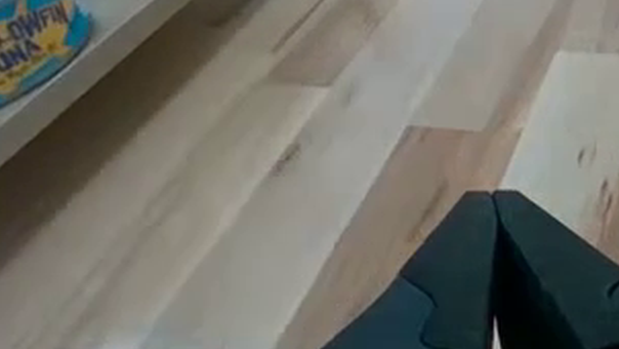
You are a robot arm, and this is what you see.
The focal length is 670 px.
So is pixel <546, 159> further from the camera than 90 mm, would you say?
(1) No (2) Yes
2
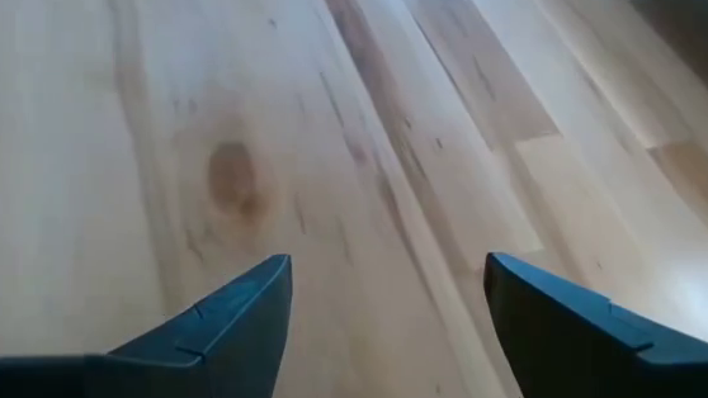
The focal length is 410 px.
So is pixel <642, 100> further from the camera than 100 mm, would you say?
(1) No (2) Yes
2
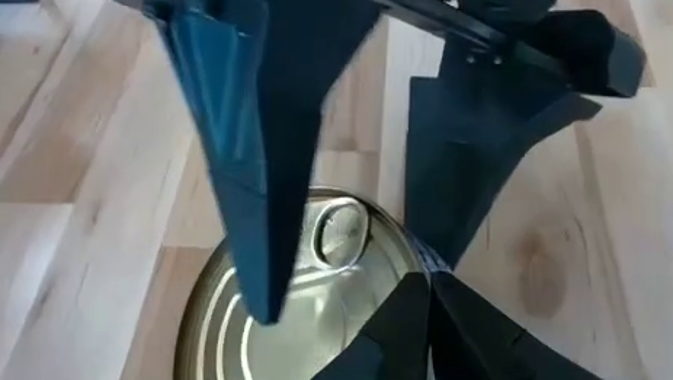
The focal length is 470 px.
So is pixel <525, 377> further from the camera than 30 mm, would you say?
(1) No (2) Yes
2
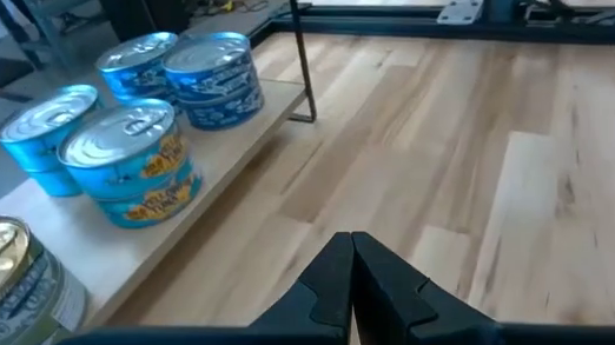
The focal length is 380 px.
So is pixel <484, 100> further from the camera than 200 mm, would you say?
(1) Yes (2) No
1
